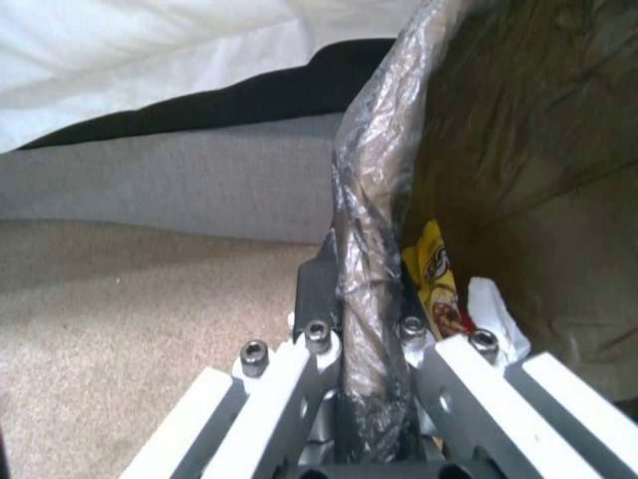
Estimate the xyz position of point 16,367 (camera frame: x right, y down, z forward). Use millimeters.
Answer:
(-426, 133, 454)

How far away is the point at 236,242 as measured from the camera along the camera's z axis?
57.5 cm

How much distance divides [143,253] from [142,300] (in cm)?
6.5

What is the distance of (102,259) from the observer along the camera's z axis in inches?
20.92

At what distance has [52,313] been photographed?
491 mm

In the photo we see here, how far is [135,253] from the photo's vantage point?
0.536 meters

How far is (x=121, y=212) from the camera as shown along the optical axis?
533mm

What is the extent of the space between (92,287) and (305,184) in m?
0.361

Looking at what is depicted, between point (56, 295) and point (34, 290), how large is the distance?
0.038 meters

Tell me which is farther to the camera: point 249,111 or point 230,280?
point 230,280

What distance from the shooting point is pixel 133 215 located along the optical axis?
53.8cm

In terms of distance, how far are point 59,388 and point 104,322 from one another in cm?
8.2

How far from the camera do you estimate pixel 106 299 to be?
1.643 ft

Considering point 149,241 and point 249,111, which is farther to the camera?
point 149,241

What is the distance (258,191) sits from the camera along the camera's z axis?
1.643 feet

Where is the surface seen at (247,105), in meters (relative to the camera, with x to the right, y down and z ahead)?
(-0.091, -0.132, 0.418)

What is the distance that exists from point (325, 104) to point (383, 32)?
4.61 inches

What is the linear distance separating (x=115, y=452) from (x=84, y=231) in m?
0.293

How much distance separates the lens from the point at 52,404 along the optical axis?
1.420ft

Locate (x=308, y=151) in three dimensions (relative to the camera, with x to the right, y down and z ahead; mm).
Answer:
(-13, -95, 452)
